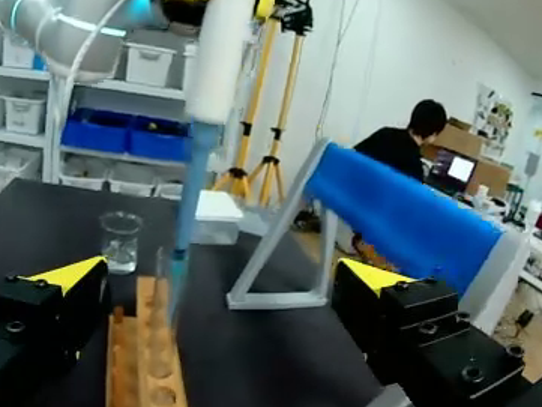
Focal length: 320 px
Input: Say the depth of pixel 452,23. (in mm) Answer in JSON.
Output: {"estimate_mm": 2848}
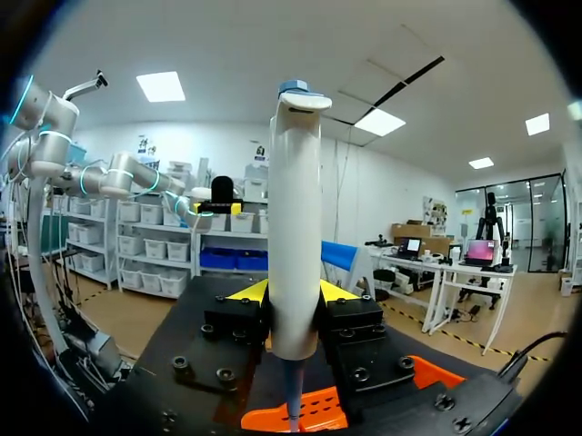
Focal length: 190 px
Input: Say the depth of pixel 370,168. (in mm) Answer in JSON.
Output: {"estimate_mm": 3367}
